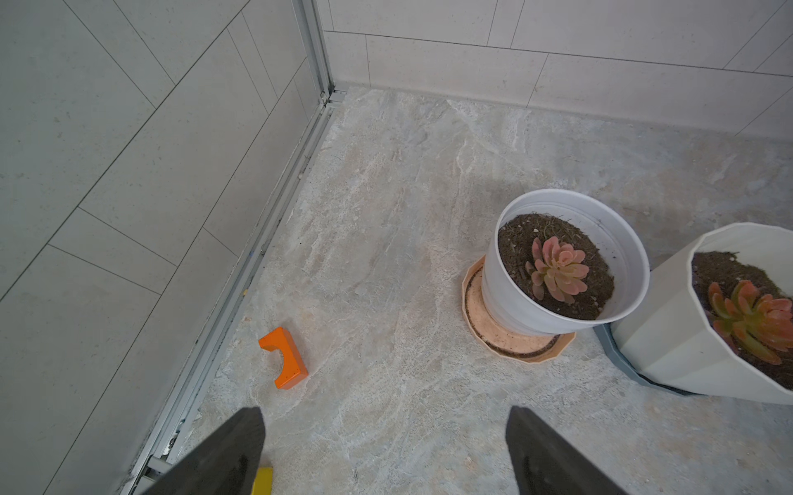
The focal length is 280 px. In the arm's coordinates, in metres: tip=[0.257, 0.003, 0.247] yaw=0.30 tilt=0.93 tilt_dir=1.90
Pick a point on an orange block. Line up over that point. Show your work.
Orange block: at (289, 356)
Spot straight below the gripper: (394, 409)
Offset right in the image ~ -0.117 m
Offset up in the image ~ 0.050 m
Image right, in the arm's axes = (cos(yaw), sin(yaw)) = (cos(0.30), sin(0.30)) = (0.955, 0.296)
Image up, in the arm's axes = (-sin(yaw), cos(yaw)) = (-0.296, 0.955)
Move = offset right * image right + offset up * image up = -0.117 * (0.955, 0.296) + 0.050 * (-0.296, 0.955) = (-0.127, 0.013) m
New position = tip + move = (0.257, 0.003) + (-0.127, 0.013) = (0.130, 0.016) m
Distance to move = sqrt((-0.127)**2 + 0.013**2) = 0.128 m
Lined up already (within 0.02 m)? 0.128 >= 0.02, so no
